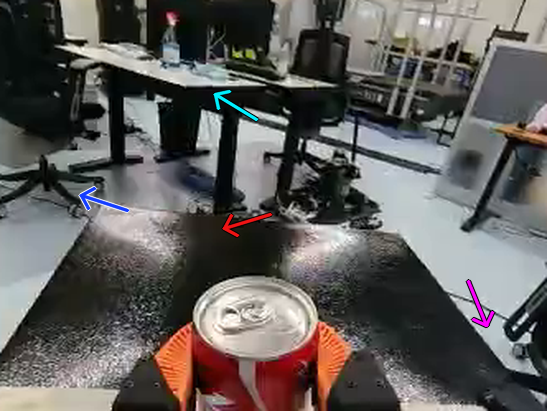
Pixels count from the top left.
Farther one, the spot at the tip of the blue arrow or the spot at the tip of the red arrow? spot at the tip of the blue arrow
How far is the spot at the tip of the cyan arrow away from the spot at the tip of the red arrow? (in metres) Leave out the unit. 1.44
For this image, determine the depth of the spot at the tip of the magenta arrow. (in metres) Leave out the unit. 1.87
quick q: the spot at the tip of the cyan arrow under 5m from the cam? Yes
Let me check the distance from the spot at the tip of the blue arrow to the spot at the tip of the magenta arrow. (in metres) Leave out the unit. 2.38
